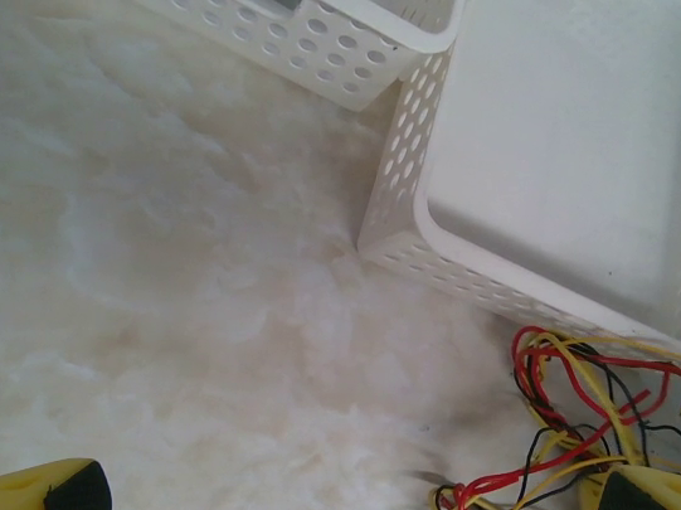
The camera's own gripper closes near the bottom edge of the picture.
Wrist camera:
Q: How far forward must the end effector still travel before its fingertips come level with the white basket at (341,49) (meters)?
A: 0.179
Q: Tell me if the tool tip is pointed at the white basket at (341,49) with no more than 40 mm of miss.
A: no
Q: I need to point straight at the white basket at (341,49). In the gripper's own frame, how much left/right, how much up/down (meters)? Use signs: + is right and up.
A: (-0.005, 0.078)
